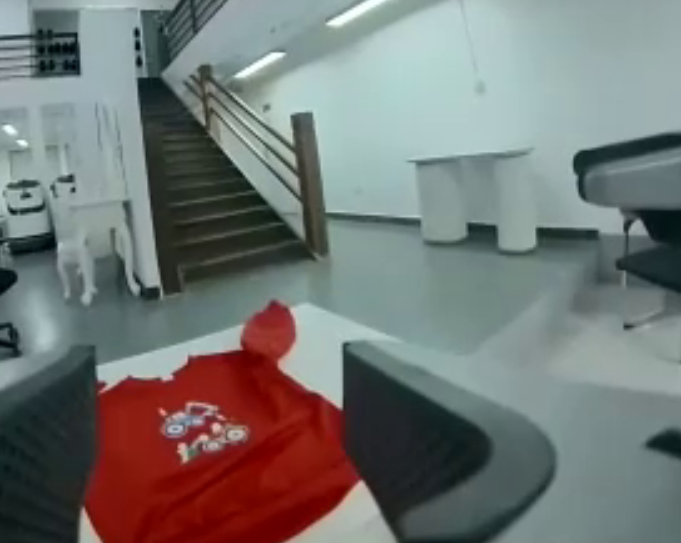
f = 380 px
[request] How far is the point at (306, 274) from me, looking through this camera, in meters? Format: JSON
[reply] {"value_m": 2.965}
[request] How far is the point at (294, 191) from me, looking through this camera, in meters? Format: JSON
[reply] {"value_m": 3.442}
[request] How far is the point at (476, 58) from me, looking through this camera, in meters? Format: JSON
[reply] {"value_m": 3.060}
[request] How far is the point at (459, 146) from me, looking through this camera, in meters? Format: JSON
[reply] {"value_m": 3.527}
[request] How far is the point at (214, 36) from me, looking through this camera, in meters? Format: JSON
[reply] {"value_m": 3.857}
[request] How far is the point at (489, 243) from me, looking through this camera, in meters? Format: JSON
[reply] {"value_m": 3.305}
